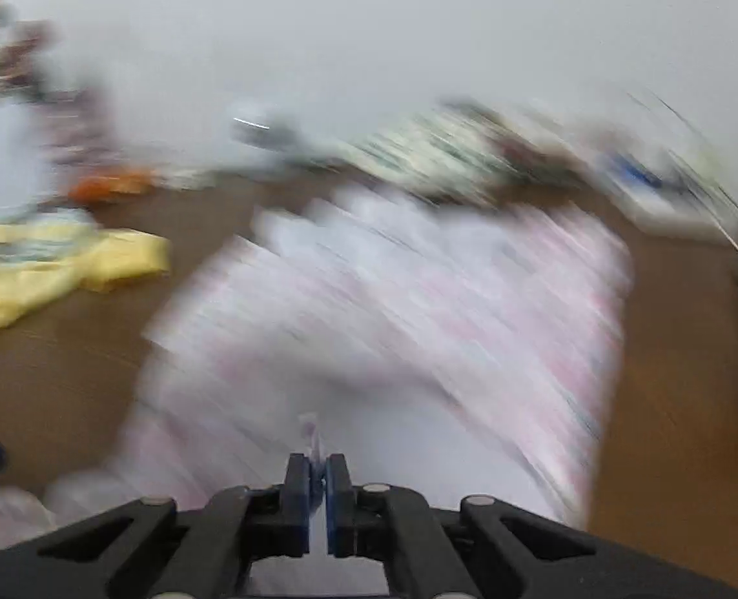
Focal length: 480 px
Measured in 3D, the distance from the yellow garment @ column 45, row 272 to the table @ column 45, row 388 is 25 cm.
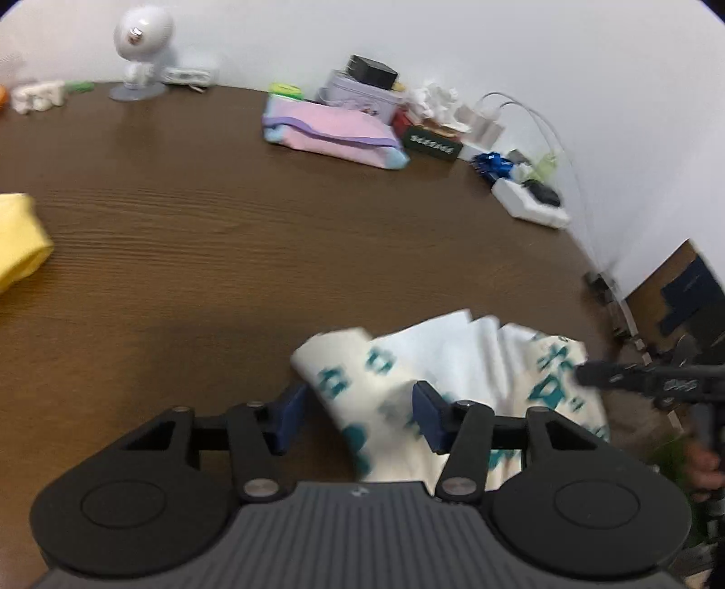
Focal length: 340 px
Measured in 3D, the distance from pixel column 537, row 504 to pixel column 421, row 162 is 44 cm.
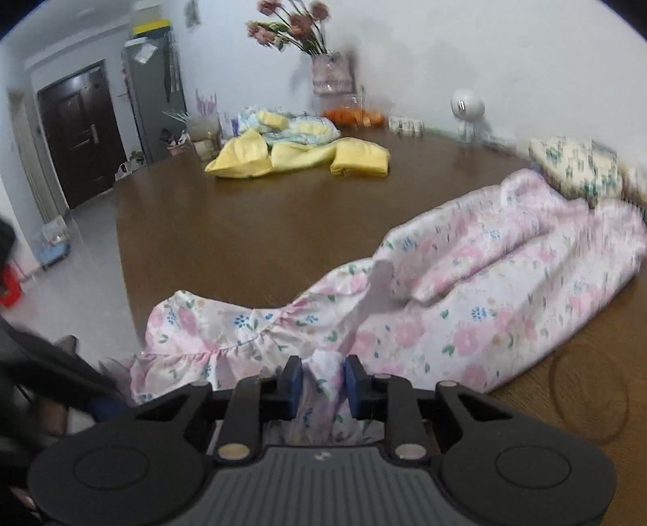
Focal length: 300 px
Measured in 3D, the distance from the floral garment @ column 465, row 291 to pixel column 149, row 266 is 31 cm.
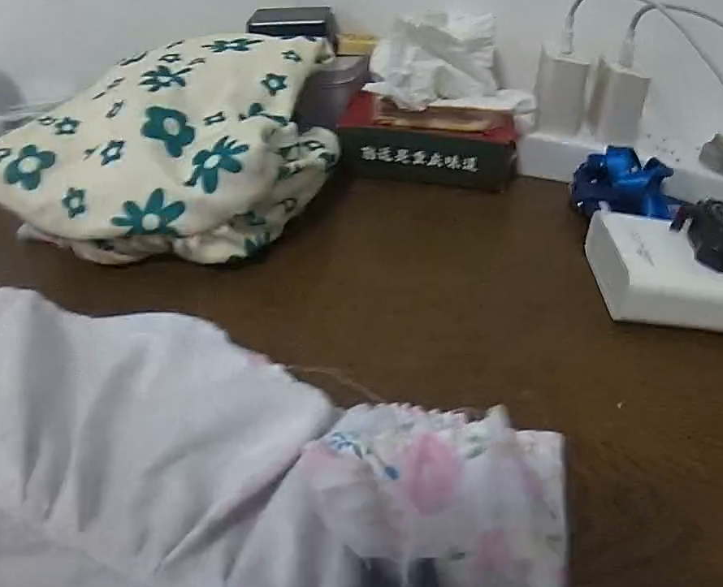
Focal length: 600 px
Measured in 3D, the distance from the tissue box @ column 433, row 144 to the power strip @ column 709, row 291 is 18 cm.
